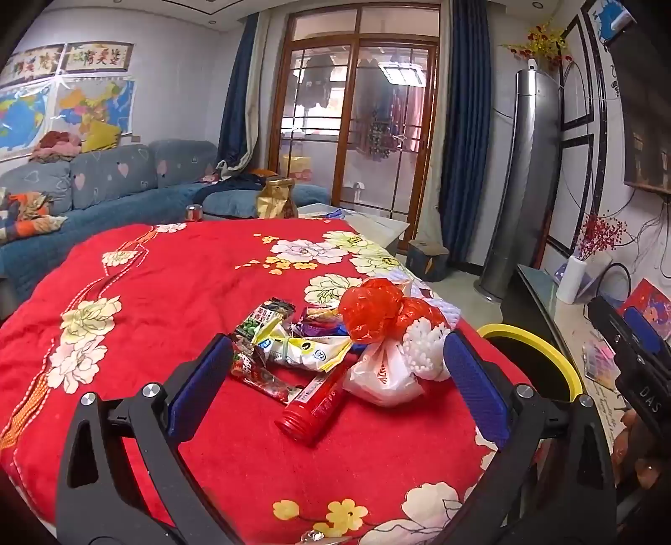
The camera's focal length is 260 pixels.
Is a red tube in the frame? yes
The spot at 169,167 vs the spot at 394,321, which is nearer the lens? the spot at 394,321
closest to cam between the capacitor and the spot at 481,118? not in this picture
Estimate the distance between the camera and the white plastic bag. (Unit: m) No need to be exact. roughly 0.21 m
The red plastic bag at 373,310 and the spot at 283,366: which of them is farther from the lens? the spot at 283,366
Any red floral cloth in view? yes
